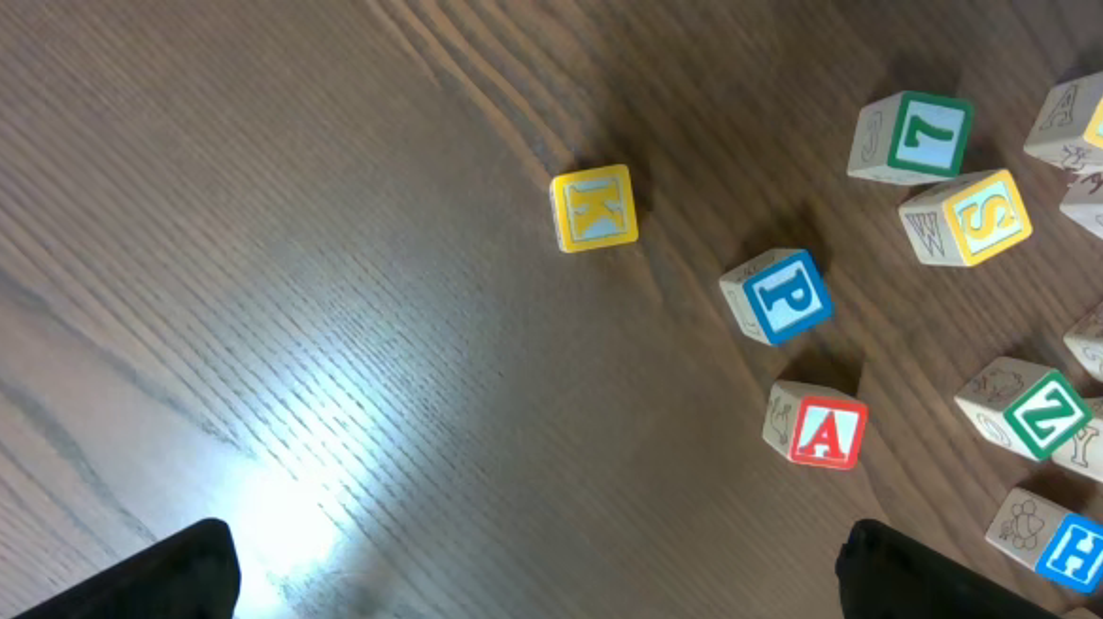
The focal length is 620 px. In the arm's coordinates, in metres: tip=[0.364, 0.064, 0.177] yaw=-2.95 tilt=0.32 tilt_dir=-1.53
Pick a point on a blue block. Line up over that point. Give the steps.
Blue block: at (1085, 546)
Where the gripper would land: (511, 358)
Error right in the picture ~ 0.252 m
Error up in the picture ~ -0.076 m
Picture right, in the arm's axes = (cos(yaw), sin(yaw)) = (cos(-2.95), sin(-2.95)) = (-0.982, -0.190)
Picture up, in the arm's axes = (-sin(yaw), cos(yaw)) = (0.190, -0.982)
Move = error right * picture right + error up * picture up = 0.252 * (-0.982, -0.190) + (-0.076) * (0.190, -0.982) = (-0.262, 0.027) m
Target = tip + move = (0.364, 0.064) + (-0.262, 0.027) = (0.102, 0.091) m
Distance to move = sqrt((-0.262)**2 + 0.027**2) = 0.263 m
Lined up before moving (within 0.02 m)? 0.263 >= 0.02, so no
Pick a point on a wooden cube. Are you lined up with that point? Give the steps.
Wooden cube: at (913, 125)
Where the gripper would land: (511, 358)
Error right in the picture ~ 0.156 m
Error up in the picture ~ 0.099 m
Picture right, in the arm's axes = (cos(yaw), sin(yaw)) = (cos(-2.95), sin(-2.95)) = (-0.982, -0.190)
Picture up, in the arm's axes = (-sin(yaw), cos(yaw)) = (0.190, -0.982)
Move = error right * picture right + error up * picture up = 0.156 * (-0.982, -0.190) + 0.099 * (0.190, -0.982) = (-0.134, -0.127) m
Target = tip + move = (0.364, 0.064) + (-0.134, -0.127) = (0.230, -0.063) m
Distance to move = sqrt((-0.134)**2 + (-0.127)**2) = 0.185 m
Lined up (within 0.02 m)? 0.185 >= 0.02, so no
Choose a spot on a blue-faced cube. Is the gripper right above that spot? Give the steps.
Blue-faced cube: at (1047, 536)
Where the gripper would land: (511, 358)
Error right in the picture ~ 0.236 m
Error up in the picture ~ -0.073 m
Picture right, in the arm's axes = (cos(yaw), sin(yaw)) = (cos(-2.95), sin(-2.95)) = (-0.982, -0.190)
Picture up, in the arm's axes = (-sin(yaw), cos(yaw)) = (0.190, -0.982)
Move = error right * picture right + error up * picture up = 0.236 * (-0.982, -0.190) + (-0.073) * (0.190, -0.982) = (-0.246, 0.027) m
Target = tip + move = (0.364, 0.064) + (-0.246, 0.027) = (0.118, 0.091) m
Distance to move = sqrt((-0.246)**2 + 0.027**2) = 0.247 m
Lined up (within 0.02 m)? 0.247 >= 0.02, so no
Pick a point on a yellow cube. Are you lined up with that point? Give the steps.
Yellow cube: at (590, 195)
Where the gripper would land: (511, 358)
Error right in the picture ~ 0.030 m
Error up in the picture ~ 0.070 m
Picture right, in the arm's axes = (cos(yaw), sin(yaw)) = (cos(-2.95), sin(-2.95)) = (-0.982, -0.190)
Picture up, in the arm's axes = (-sin(yaw), cos(yaw)) = (0.190, -0.982)
Move = error right * picture right + error up * picture up = 0.030 * (-0.982, -0.190) + 0.070 * (0.190, -0.982) = (-0.016, -0.074) m
Target = tip + move = (0.364, 0.064) + (-0.016, -0.074) = (0.348, -0.010) m
Distance to move = sqrt((-0.016)**2 + (-0.074)**2) = 0.076 m
Lined up (within 0.02 m)? 0.076 >= 0.02, so no
